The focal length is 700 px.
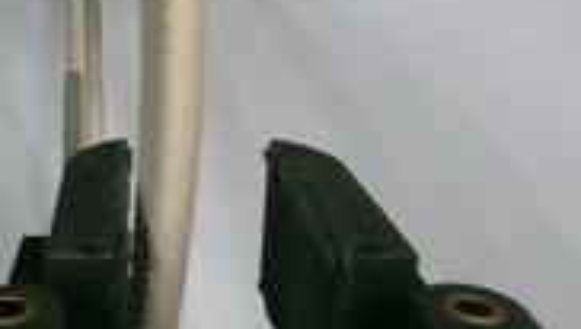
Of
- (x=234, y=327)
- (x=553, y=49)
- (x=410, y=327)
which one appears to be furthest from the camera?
(x=553, y=49)

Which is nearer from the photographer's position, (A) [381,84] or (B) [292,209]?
(B) [292,209]

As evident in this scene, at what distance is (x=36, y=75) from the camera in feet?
0.855

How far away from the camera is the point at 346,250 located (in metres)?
0.079

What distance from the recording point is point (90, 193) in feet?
0.294

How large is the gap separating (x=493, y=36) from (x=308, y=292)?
0.244 metres

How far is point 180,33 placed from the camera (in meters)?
0.100

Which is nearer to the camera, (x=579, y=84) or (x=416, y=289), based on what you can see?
(x=416, y=289)

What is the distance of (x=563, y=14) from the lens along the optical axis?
12.70 inches

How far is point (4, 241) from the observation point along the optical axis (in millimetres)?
218

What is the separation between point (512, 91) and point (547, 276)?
79 millimetres

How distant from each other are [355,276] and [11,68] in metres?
0.222

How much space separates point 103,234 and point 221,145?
0.580 feet

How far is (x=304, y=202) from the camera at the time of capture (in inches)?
3.61

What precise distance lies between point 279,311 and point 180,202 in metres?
0.024

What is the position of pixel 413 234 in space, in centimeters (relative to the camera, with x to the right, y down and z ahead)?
(3.9, 2.4, 24.7)

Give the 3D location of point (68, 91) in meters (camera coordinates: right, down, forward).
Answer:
(-0.085, -0.028, 0.255)

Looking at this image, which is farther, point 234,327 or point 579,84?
point 579,84

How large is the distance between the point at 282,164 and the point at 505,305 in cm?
3.8

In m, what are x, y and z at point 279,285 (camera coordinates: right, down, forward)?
(-0.002, 0.017, 0.102)

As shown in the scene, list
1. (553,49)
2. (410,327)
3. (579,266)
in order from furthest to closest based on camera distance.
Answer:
(553,49) → (579,266) → (410,327)

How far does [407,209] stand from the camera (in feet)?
0.830

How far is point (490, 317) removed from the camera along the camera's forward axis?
0.076 meters
